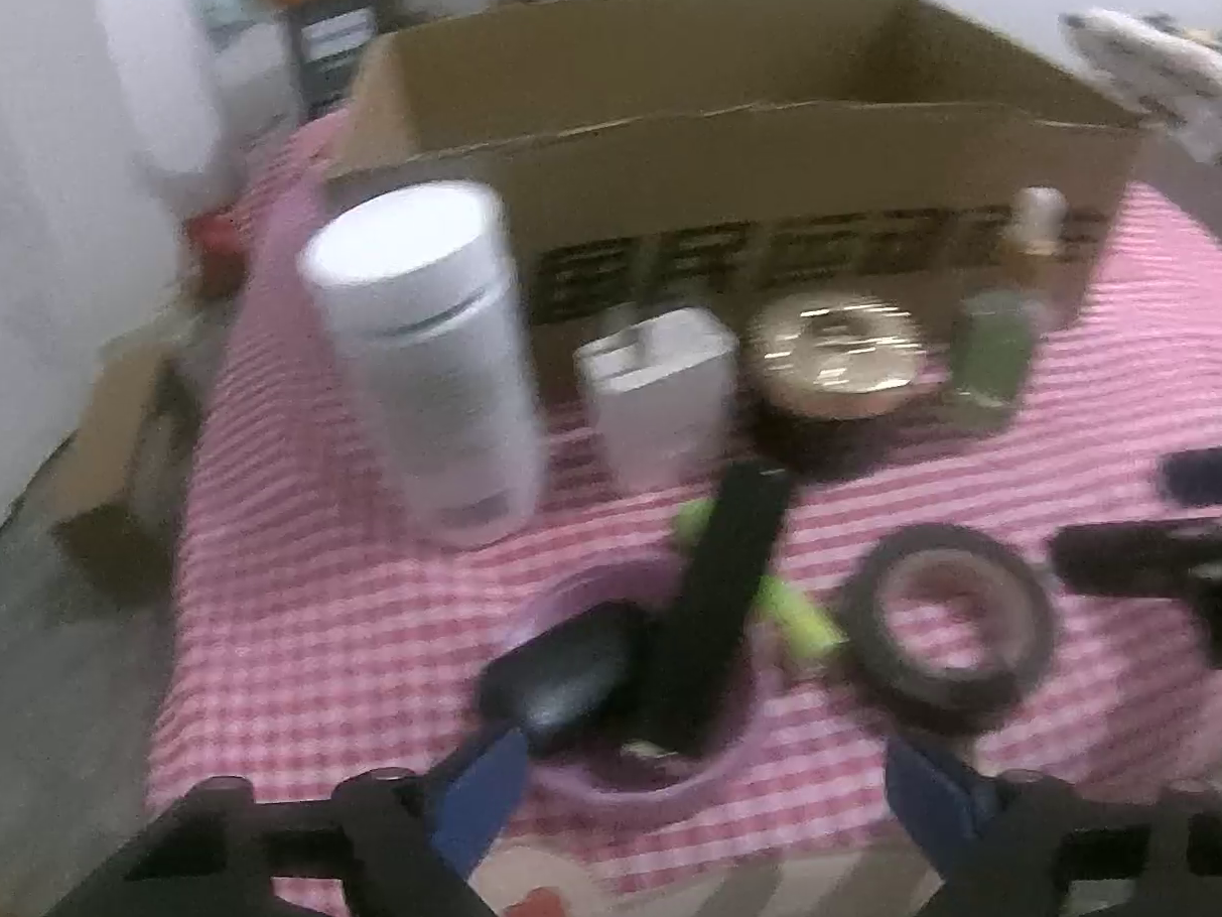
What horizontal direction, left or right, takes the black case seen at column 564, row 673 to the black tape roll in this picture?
right
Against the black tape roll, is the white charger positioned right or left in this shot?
left
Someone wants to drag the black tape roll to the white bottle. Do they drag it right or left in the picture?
left
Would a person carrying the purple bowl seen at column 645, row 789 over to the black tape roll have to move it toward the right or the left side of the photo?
right
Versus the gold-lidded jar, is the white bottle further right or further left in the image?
left
